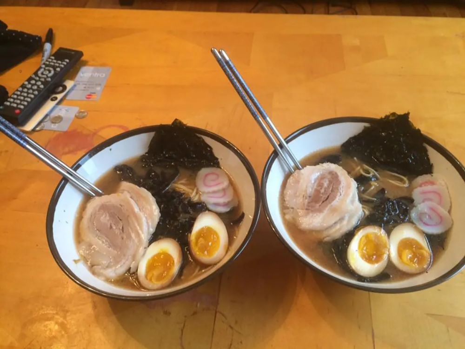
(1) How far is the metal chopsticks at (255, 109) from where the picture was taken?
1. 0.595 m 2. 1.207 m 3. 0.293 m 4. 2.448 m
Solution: 1. 0.595 m
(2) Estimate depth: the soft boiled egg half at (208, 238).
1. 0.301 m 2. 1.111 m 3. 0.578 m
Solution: 3. 0.578 m
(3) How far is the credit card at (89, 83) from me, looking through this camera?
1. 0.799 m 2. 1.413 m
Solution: 1. 0.799 m
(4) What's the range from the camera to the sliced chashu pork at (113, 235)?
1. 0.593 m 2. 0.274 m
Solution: 1. 0.593 m
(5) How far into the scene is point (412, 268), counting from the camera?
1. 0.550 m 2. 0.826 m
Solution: 1. 0.550 m
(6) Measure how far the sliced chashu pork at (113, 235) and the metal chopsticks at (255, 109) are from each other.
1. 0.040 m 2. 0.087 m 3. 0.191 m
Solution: 3. 0.191 m
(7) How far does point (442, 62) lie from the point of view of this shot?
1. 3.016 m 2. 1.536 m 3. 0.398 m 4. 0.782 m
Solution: 4. 0.782 m
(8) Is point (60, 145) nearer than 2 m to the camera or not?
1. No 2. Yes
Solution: 2. Yes
